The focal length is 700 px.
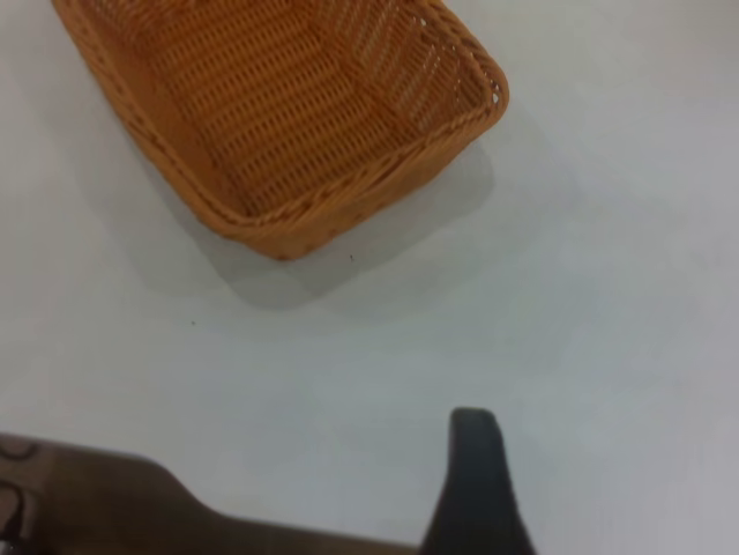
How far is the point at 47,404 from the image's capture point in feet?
1.382

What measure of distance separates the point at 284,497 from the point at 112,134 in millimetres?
281

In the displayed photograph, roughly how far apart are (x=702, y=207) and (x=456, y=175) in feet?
0.555

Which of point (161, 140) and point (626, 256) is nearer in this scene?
point (161, 140)

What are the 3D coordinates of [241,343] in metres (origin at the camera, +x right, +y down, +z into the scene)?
(-0.076, 0.038, 0.438)

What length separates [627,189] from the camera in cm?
49.2

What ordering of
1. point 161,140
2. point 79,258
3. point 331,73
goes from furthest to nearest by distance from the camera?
1. point 331,73
2. point 79,258
3. point 161,140

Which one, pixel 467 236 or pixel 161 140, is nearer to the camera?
pixel 161 140

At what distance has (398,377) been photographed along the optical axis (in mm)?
431

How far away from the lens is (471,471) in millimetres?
102

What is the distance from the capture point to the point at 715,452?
1.368ft

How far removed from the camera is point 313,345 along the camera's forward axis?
43.9 centimetres

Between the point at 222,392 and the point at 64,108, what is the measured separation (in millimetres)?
246

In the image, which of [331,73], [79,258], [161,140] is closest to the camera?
[161,140]

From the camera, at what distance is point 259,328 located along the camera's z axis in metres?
0.443

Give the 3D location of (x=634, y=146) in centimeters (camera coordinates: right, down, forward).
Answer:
(19.4, -9.8, 50.7)

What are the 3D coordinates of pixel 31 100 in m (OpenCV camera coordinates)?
(-0.239, -0.132, 0.511)

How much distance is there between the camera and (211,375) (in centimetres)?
43.0

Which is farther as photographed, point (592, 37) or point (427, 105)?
point (592, 37)

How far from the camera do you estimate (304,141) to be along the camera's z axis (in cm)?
49.1

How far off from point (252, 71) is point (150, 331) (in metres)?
0.205

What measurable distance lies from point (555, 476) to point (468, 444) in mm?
326

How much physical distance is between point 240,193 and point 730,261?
0.328 metres
